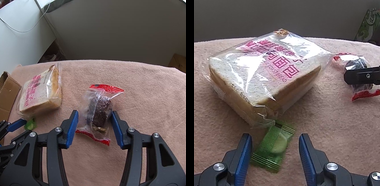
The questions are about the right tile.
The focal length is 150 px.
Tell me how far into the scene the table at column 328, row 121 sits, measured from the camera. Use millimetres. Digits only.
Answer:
156
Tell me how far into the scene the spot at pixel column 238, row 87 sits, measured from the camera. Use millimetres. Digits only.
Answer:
116
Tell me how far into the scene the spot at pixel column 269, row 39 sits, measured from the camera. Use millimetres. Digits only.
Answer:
174
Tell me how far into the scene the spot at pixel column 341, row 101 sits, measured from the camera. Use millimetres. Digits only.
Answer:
179
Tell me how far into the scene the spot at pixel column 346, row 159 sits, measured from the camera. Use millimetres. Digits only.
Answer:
132
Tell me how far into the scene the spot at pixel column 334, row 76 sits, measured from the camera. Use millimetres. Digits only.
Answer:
207
